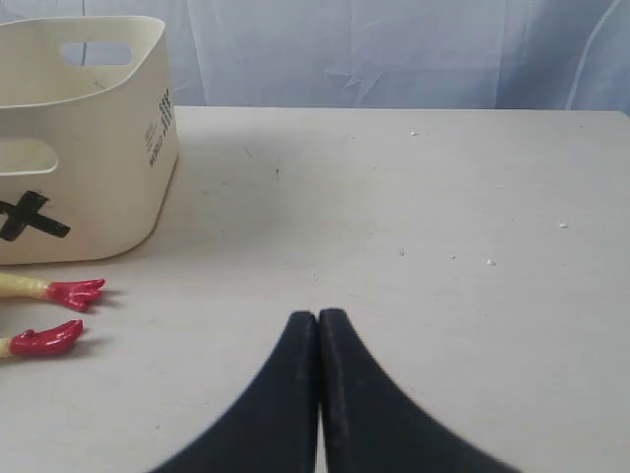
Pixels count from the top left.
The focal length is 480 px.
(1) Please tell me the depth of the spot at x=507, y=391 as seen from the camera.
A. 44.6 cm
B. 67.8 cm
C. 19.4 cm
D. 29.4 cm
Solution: D. 29.4 cm
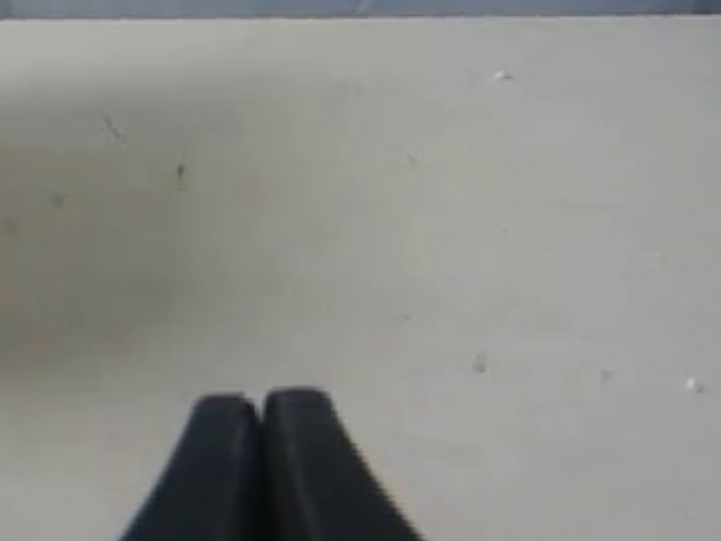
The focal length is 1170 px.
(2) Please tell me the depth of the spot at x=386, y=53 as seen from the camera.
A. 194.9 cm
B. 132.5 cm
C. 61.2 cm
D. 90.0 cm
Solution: C. 61.2 cm
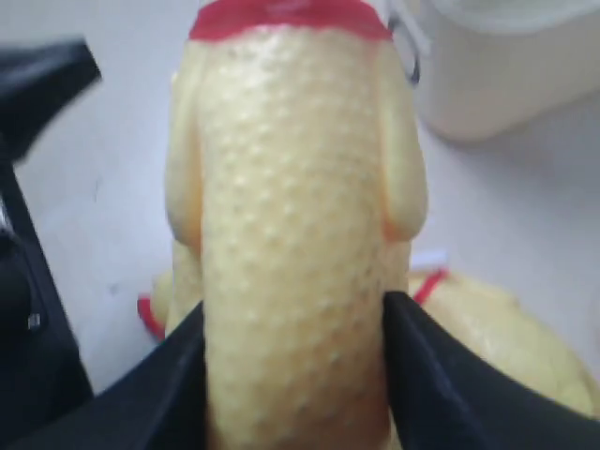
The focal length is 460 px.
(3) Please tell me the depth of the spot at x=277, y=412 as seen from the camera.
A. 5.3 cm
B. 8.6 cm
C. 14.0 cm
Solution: B. 8.6 cm
